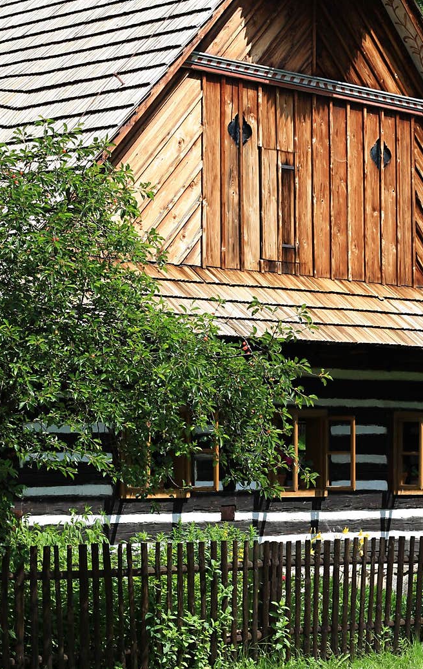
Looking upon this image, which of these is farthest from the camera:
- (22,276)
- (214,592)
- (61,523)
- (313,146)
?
(313,146)

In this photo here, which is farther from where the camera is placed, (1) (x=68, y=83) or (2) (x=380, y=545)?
(1) (x=68, y=83)

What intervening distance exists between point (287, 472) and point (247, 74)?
4787 millimetres

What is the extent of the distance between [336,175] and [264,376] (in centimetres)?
715

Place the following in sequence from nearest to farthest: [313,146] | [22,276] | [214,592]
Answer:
1. [22,276]
2. [214,592]
3. [313,146]

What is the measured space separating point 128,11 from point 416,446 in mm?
6774

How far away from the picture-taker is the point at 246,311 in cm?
1415

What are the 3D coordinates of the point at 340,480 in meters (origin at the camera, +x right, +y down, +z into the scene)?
(1.61, 1.82, 16.12)

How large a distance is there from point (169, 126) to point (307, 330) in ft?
9.10

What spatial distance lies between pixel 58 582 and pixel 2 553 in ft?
1.56

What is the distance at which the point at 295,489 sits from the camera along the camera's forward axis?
15.6 meters

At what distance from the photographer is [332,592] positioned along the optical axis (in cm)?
1127

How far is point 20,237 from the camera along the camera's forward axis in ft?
28.2

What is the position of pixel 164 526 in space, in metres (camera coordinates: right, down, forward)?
(-0.52, 2.14, 14.42)

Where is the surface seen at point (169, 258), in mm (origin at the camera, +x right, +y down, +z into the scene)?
(-465, -835, 14279)

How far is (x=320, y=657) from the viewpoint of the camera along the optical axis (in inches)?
435

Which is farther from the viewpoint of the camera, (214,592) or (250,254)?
(250,254)

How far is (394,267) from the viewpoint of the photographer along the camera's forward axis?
16.9m

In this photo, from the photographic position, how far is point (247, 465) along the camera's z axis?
968 cm

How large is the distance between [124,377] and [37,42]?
9.07 meters

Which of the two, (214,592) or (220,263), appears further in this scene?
(220,263)

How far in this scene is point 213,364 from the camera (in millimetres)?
9282

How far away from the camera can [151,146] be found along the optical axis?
14.3 metres
